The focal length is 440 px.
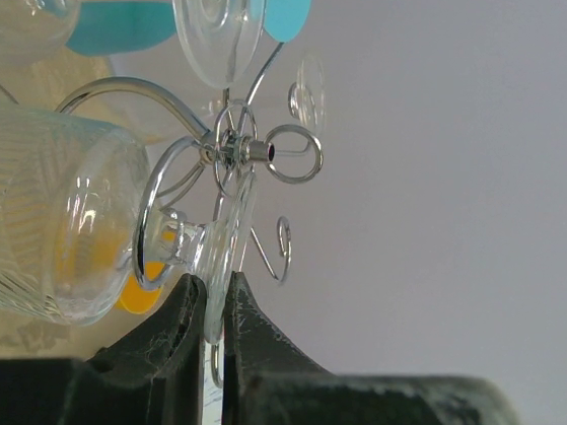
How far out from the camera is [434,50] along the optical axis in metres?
0.495

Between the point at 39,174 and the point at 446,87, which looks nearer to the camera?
the point at 39,174

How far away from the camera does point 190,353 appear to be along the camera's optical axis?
0.080 meters

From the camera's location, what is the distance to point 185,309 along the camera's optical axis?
104 mm

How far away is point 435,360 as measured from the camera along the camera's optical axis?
0.870 meters

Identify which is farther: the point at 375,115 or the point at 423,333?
the point at 423,333

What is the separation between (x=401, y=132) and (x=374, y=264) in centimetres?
25.1

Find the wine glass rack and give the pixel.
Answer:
[251, 147]

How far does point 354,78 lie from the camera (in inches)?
21.21

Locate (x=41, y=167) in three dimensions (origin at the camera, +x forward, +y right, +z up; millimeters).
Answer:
(111, -65, 12)

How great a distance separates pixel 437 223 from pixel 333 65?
27.6 cm

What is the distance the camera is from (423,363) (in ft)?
2.907

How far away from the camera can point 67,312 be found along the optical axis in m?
0.119

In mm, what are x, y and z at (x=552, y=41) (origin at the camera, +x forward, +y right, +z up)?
(465, 271, 174)

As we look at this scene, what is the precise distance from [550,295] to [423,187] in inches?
10.61

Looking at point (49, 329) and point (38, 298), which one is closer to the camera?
point (38, 298)

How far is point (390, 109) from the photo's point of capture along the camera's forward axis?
55.1 centimetres

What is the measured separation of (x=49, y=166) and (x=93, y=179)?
1.2 cm
